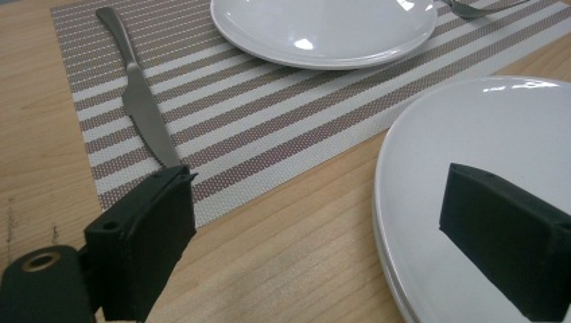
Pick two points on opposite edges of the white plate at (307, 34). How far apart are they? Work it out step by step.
Real size ~ 16.2 cm
Edges: (224, 34), (428, 34)
Apparent size = 428 - 224 = 204 px
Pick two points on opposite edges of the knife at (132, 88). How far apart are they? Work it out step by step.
Real size ~ 1.9 cm
Edges: (122, 93), (147, 83)
Apparent size = sqrt((147 - 122)**2 + (93 - 83)**2) = 27 px
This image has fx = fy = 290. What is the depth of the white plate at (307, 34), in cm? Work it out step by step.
Depth = focal length * real size / apparent size = 290 * 16.2 / 204 = 23.0 cm
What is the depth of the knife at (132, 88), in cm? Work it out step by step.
Depth = focal length * real size / apparent size = 290 * 1.9 / 27 = 20.4 cm
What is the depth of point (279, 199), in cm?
16.5
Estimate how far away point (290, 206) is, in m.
0.162
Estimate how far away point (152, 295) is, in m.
0.070
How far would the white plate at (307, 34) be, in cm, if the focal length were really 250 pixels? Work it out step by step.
Depth = focal length * real size / apparent size = 250 * 16.2 / 204 = 19.9 cm
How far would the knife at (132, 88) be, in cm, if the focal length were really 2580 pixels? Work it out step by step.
Depth = focal length * real size / apparent size = 2580 * 1.9 / 27 = 181.6 cm
